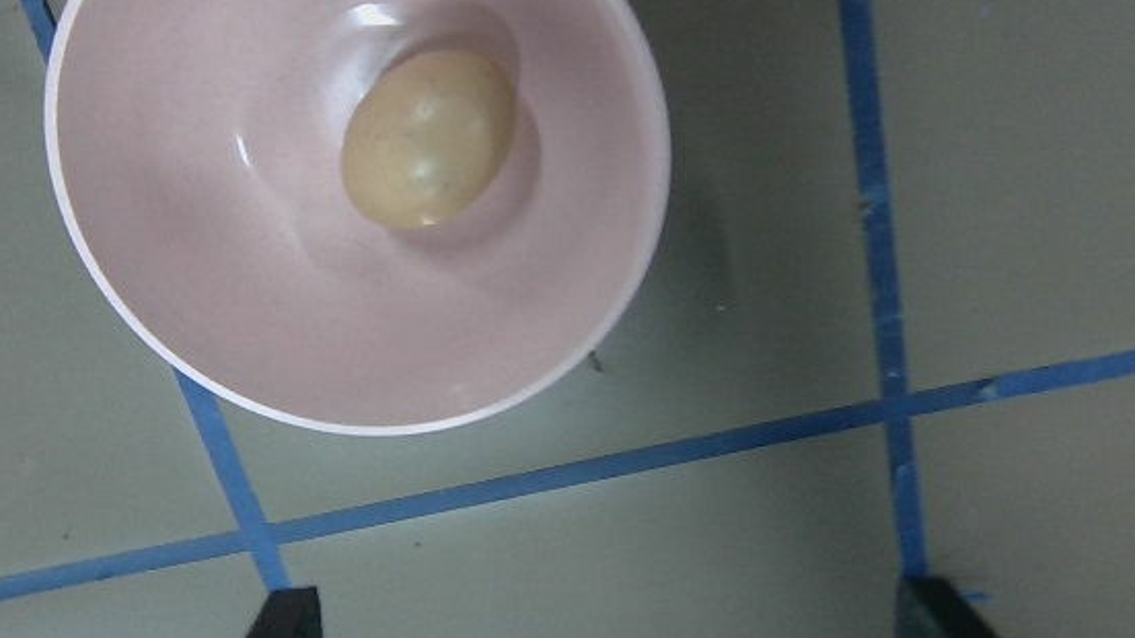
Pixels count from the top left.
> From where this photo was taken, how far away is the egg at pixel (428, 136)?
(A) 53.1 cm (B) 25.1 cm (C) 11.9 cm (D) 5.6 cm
(B)
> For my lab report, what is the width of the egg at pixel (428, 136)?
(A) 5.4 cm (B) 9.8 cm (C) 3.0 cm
(A)
